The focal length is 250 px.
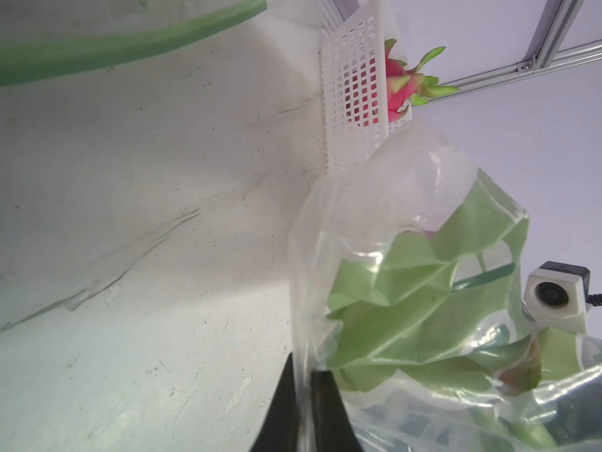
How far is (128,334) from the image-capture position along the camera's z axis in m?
0.160

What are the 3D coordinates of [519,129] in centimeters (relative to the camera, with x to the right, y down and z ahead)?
(58.4, -24.2, 65.0)

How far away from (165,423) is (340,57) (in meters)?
0.431

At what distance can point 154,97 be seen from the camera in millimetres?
176

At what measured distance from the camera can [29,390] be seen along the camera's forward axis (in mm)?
123

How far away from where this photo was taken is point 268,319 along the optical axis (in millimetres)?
274

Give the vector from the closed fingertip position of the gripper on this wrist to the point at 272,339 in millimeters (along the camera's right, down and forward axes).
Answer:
(-35, 66, 184)

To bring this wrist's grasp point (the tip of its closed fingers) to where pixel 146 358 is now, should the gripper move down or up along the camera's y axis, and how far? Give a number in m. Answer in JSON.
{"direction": "down", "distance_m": 0.031}

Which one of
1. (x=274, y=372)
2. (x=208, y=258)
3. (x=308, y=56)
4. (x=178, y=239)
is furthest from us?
(x=308, y=56)

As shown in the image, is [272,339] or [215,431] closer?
[215,431]

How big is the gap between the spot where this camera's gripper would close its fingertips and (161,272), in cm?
13.0

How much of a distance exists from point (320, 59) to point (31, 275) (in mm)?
416

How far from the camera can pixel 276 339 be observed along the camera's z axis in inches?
11.25

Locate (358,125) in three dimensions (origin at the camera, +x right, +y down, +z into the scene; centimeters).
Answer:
(8.2, -13.2, 35.3)

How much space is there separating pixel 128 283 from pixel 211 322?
0.245 ft

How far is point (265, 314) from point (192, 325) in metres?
0.087

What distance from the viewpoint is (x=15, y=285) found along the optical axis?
0.396 feet

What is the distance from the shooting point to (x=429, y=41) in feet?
1.885

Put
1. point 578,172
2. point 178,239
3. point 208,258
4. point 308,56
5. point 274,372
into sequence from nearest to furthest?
point 178,239, point 208,258, point 274,372, point 308,56, point 578,172

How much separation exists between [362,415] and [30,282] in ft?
0.585

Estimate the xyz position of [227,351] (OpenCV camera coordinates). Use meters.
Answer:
(-0.064, 0.103, 0.225)

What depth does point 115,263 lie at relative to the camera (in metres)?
0.154

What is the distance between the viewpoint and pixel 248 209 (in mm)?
253

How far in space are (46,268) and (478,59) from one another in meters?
0.872

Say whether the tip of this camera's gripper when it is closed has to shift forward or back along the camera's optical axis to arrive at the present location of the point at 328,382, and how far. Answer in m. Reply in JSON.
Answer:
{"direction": "back", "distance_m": 0.019}

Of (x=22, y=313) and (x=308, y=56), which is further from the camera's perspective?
(x=308, y=56)

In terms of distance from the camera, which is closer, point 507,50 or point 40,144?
point 40,144
